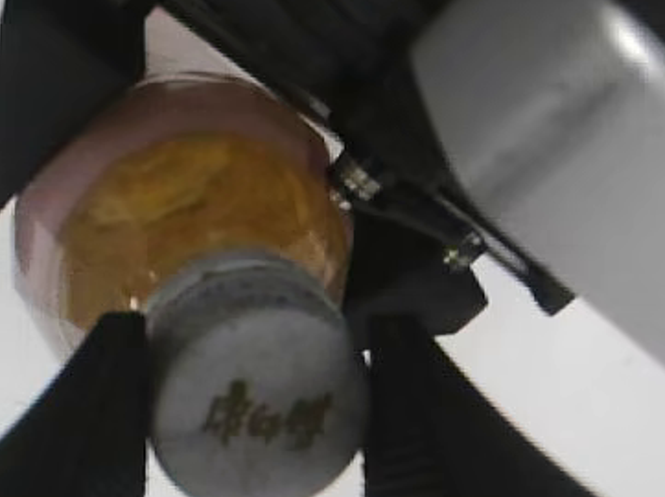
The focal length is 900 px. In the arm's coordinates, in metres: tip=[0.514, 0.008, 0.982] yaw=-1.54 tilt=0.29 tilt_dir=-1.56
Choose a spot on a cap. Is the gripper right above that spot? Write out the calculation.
Cap: pixel (256, 405)
Where the gripper would land: (261, 386)
Gap right in the picture ≈ -0.003 m
Gap up in the picture ≈ 0.001 m
Picture right, in the arm's axes = (cos(yaw), sin(yaw)) = (cos(-1.54), sin(-1.54)) = (0.031, -1.000)
Picture up, in the arm's axes = (-sin(yaw), cos(yaw)) = (1.000, 0.031)
Move = gap right · picture right + gap up · picture up = -0.003 · (0.031, -1.000) + 0.001 · (1.000, 0.031) = (0.001, 0.003) m
Target = tip + move = (0.514, 0.008) + (0.001, 0.003) = (0.515, 0.011) m
Distance to move = √(0.001² + 0.003²) = 0.003 m
Lined up (within 0.02 m)? 0.003 < 0.02, so yes
